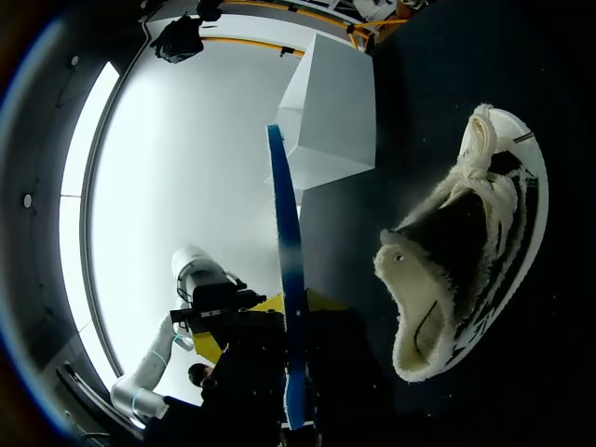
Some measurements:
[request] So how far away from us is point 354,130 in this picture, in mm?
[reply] Approx. 297 millimeters
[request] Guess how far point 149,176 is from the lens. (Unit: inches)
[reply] Approx. 46.2 inches
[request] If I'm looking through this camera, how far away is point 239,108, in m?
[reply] Approx. 1.335 meters
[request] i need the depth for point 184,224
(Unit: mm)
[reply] Approx. 1297 millimeters
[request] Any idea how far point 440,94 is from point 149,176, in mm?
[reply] Approx. 1693 millimeters
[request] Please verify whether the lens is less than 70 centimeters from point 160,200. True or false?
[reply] False
